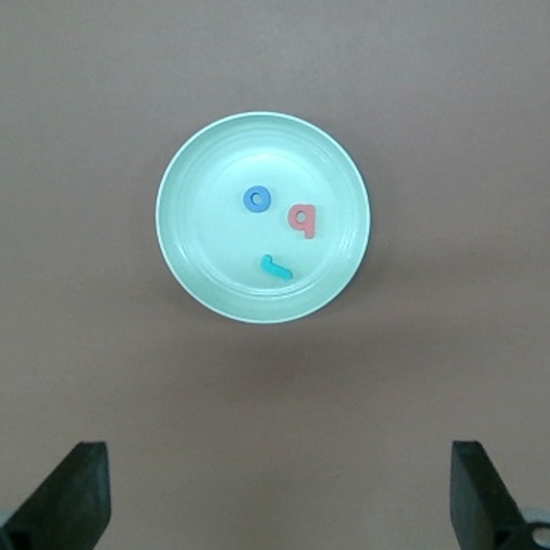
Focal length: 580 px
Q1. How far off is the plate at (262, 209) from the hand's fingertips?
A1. 39.7 centimetres

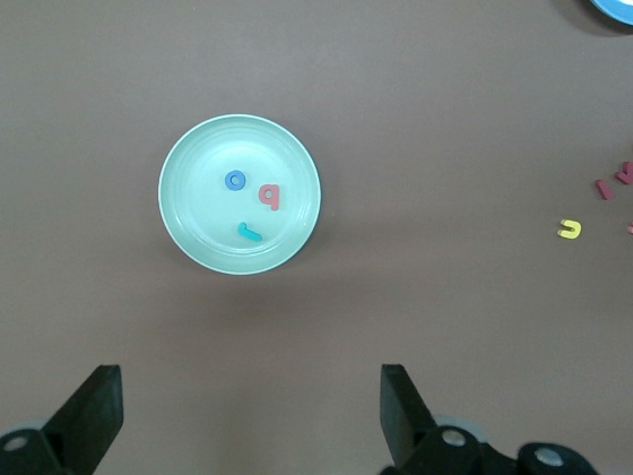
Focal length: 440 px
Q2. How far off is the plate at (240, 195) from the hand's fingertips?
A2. 39.8 centimetres

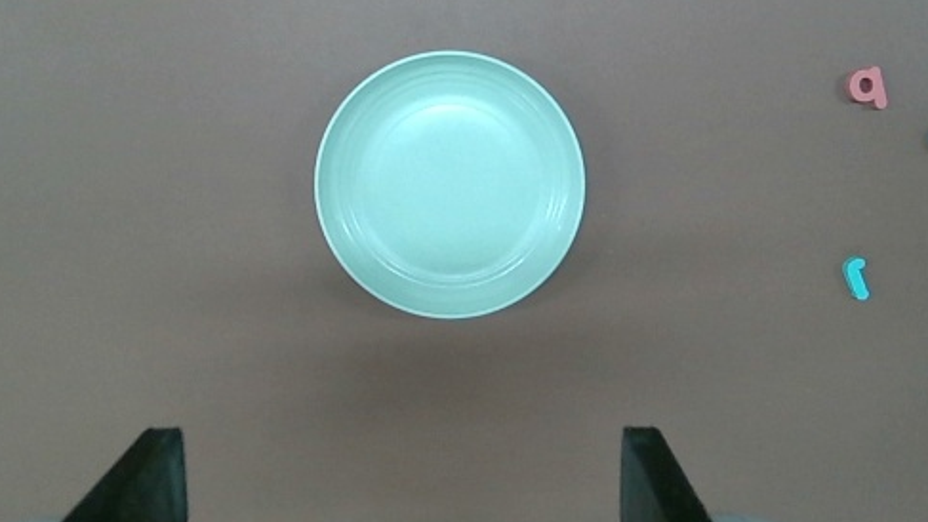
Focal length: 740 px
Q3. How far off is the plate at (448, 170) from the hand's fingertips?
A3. 39.7 centimetres

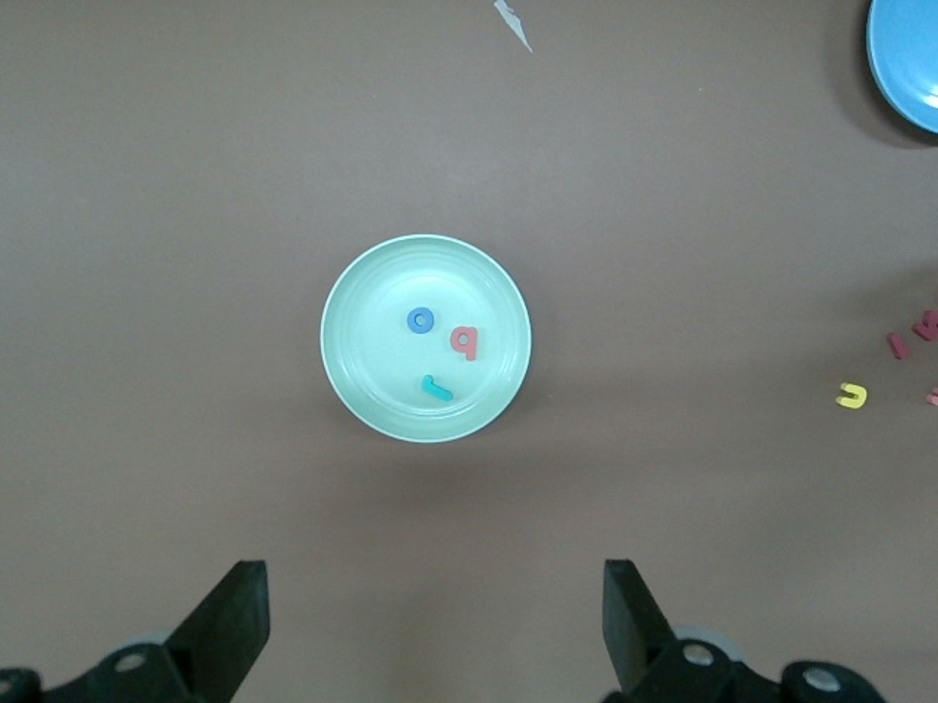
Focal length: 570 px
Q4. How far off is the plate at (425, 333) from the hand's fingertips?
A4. 39.7 centimetres

